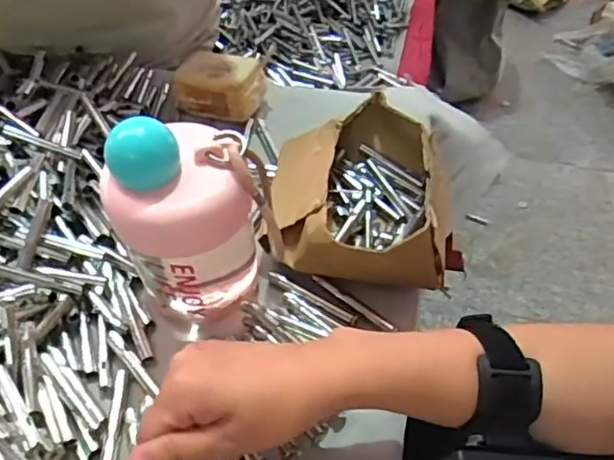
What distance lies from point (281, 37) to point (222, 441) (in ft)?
2.636

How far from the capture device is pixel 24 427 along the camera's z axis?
0.368m

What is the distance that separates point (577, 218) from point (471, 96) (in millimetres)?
501

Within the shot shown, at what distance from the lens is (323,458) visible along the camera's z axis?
37.6 cm

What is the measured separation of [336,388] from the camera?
309 millimetres

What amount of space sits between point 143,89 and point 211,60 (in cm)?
7.8

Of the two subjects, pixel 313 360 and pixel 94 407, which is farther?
pixel 94 407

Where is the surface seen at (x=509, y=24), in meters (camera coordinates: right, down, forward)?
(0.688, -0.696, 2.041)

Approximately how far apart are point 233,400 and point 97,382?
16.3 centimetres

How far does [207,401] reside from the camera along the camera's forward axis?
0.952 ft

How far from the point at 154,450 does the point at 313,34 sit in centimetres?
85.7

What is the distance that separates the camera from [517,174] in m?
1.545

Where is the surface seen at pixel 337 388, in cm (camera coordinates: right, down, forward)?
(1.6, 8.3, 31.0)

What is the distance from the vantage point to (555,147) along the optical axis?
1.656 meters

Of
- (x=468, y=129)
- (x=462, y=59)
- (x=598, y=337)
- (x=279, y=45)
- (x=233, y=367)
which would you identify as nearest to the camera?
(x=233, y=367)

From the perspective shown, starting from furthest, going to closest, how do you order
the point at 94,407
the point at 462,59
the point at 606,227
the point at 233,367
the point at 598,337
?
the point at 462,59, the point at 606,227, the point at 94,407, the point at 598,337, the point at 233,367

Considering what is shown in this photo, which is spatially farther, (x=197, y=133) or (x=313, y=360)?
(x=197, y=133)

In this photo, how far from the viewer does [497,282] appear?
4.269 feet

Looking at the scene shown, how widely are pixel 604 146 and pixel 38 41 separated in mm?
1510

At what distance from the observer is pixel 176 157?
0.363m

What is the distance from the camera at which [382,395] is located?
31.9cm

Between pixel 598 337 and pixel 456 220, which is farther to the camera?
pixel 456 220

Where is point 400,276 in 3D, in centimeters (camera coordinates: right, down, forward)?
(6.9, 3.4, 43.5)
